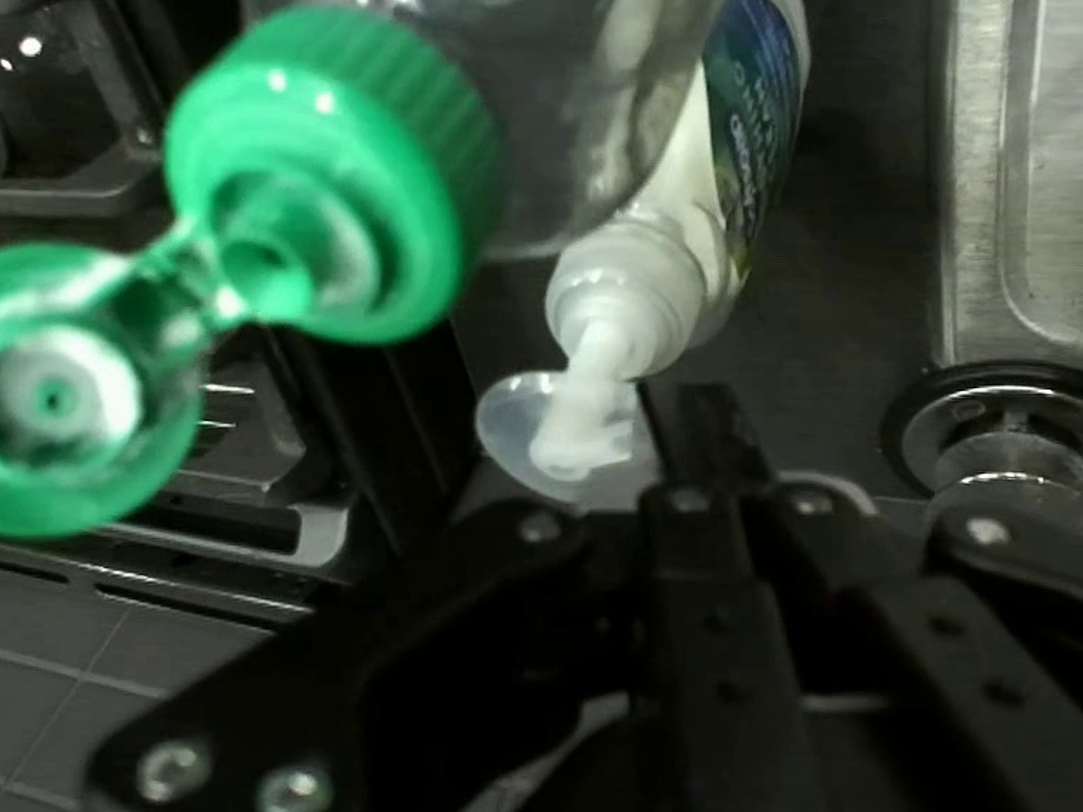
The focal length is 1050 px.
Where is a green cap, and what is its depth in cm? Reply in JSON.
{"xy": [333, 137], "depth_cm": 8.5}
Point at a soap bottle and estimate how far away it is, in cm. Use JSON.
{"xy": [644, 290], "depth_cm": 20.8}
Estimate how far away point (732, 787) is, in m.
0.074
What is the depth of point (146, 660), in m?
0.427
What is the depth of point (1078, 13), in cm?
26.4
